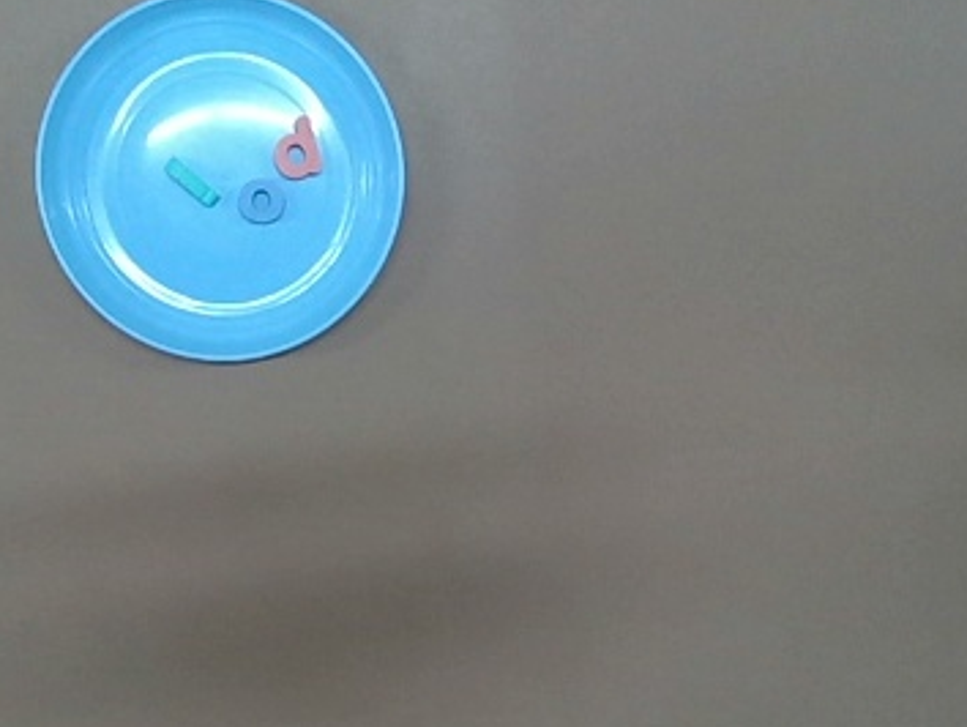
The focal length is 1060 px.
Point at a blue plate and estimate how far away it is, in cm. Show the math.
Pixel: (200, 230)
Edges: (39, 174), (402, 174)
Apparent size = 402 - 39 = 363 px
Physical size ≈ 19.7 cm
Depth = focal length × physical size / apparent size = 1060 × 19.7 / 363 = 57.5 cm
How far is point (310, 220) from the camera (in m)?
0.597
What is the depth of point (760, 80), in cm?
60.8
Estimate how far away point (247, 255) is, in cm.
59.8
